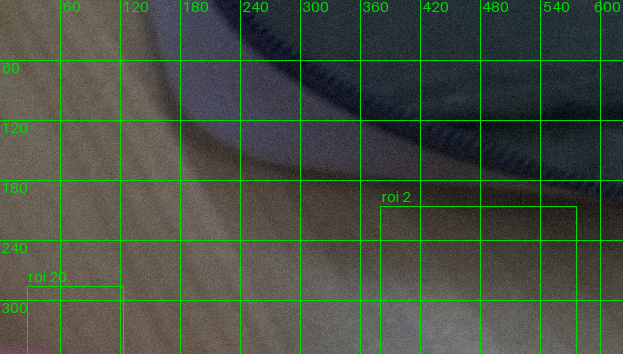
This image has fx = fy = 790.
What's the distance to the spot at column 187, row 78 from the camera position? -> The z-distance from the camera to the spot at column 187, row 78 is 158 mm.
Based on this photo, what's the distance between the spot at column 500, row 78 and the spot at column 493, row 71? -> In the real scene, the spot at column 500, row 78 and the spot at column 493, row 71 are separated by 2 mm, point to point.
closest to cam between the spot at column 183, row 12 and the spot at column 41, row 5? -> Of the spot at column 183, row 12 and the spot at column 41, row 5, the one in front from the camera's view is the spot at column 183, row 12.
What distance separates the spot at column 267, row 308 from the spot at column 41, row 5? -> Between the spot at column 267, row 308 and the spot at column 41, row 5, the distance is 91 mm.
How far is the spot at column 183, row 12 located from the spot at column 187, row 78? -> The 3D distance between the spot at column 183, row 12 and the spot at column 187, row 78 comes to 14 mm.
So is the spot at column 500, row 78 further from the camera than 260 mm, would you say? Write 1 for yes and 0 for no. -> 0
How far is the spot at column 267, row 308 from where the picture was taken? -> The distance between the lens and the spot at column 267, row 308 is 155 mm.
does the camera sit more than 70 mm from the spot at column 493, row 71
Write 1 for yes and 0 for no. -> 1
